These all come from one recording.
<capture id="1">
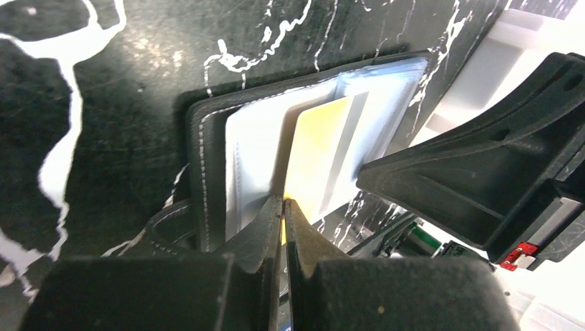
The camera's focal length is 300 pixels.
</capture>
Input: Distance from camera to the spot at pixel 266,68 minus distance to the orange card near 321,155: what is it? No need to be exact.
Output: -0.04m
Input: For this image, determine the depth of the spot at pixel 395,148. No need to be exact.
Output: 0.26m
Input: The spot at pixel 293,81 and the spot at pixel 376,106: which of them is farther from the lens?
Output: the spot at pixel 376,106
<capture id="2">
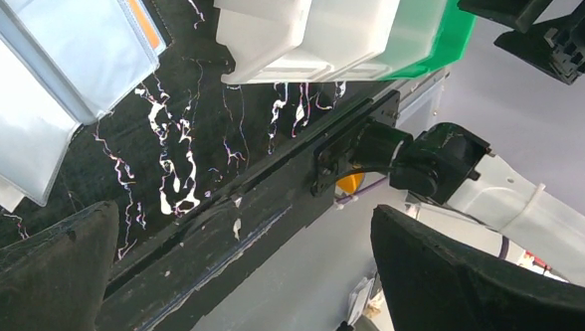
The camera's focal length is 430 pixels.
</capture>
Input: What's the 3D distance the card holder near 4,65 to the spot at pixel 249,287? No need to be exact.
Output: 0.39m
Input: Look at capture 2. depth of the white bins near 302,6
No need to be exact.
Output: 0.26m
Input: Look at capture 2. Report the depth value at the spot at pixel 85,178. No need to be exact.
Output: 0.27m
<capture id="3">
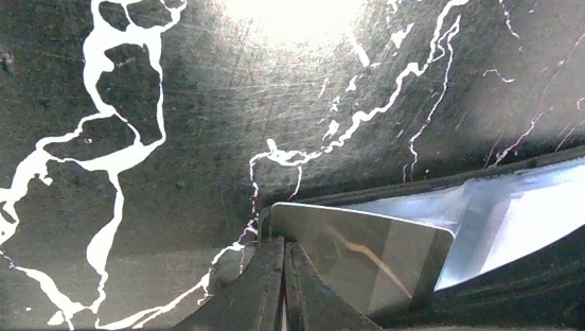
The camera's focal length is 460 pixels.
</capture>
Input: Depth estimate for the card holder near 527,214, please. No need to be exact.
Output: 0.18m
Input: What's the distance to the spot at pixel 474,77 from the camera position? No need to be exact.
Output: 0.13m
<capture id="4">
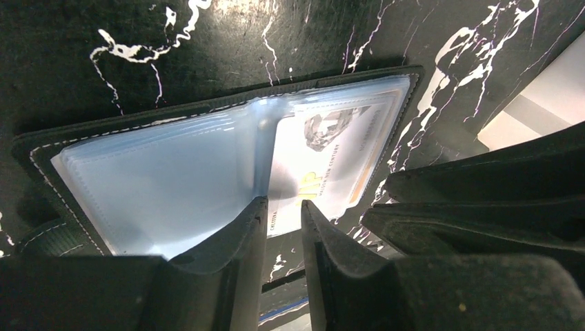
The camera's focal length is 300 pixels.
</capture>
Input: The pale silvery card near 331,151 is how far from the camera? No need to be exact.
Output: 0.14m
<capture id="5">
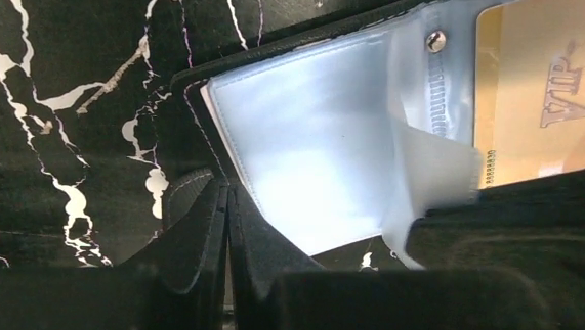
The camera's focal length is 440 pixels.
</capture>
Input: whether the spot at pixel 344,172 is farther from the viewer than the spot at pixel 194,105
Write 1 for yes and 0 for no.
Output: 1
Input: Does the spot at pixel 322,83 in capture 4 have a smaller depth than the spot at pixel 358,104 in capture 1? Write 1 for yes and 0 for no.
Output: 1
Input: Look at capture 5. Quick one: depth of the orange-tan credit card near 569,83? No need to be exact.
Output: 0.15m
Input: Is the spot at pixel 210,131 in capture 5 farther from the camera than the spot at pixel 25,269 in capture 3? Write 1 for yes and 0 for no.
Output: 1
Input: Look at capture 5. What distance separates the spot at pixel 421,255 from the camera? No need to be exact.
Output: 0.11m
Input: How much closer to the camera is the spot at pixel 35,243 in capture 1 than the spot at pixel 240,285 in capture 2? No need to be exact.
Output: 0.41m
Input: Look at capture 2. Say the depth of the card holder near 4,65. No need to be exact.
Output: 0.20m
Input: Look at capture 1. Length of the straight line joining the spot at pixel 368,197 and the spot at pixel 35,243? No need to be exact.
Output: 0.25m
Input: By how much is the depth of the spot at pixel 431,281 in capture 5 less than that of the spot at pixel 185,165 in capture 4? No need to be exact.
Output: 0.07m
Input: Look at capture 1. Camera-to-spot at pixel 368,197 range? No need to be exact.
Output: 0.29m
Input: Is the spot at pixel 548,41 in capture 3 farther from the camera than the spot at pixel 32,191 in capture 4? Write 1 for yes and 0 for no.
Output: 1
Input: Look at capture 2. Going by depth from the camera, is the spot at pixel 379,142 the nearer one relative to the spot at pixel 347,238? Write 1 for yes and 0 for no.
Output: 1
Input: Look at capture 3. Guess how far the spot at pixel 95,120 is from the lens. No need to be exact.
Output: 0.10m
